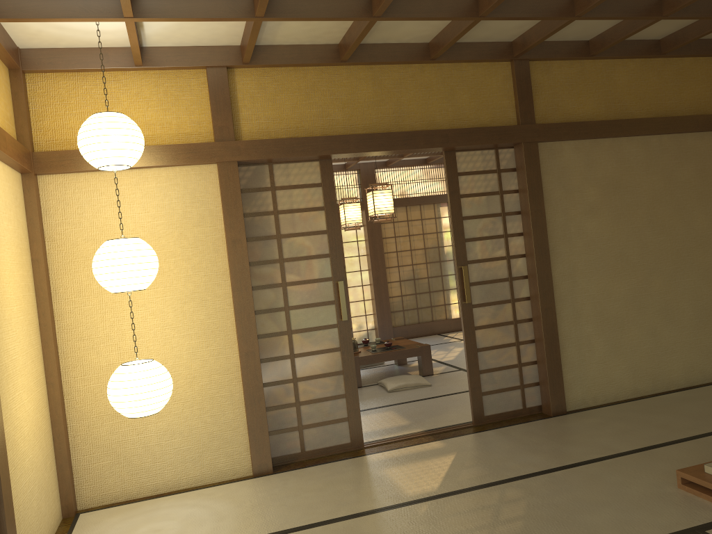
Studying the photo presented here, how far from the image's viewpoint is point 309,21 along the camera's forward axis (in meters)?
4.07

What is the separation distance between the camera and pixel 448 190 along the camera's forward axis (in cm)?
497

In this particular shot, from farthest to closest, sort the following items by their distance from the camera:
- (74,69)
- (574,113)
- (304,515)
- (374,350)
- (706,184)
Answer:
1. (374,350)
2. (706,184)
3. (574,113)
4. (74,69)
5. (304,515)

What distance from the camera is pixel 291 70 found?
4.52 metres

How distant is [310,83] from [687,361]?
13.2 feet

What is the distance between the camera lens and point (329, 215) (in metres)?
4.70

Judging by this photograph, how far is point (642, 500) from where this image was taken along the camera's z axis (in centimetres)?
326

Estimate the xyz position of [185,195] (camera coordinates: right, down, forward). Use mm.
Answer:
(-1191, -502, 4302)

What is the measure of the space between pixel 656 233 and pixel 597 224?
60 centimetres

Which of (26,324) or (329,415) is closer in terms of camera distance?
(26,324)

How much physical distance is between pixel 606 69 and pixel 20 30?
444 cm

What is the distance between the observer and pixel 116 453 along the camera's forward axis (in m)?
4.16

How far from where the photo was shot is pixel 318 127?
15.0ft

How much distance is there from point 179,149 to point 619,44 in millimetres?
3743

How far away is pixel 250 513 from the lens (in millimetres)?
3687

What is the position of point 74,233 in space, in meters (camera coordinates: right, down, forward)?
(-1.87, -0.22, 4.11)

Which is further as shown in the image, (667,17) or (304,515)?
(667,17)

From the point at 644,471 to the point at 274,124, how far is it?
3325 mm

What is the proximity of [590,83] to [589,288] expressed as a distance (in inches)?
68.2

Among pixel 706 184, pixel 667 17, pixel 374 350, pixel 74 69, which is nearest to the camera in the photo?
pixel 74 69

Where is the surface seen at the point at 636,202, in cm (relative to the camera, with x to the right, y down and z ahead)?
(242, -55, 532)

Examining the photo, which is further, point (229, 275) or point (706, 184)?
point (706, 184)

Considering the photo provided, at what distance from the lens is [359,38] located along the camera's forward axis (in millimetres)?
4124
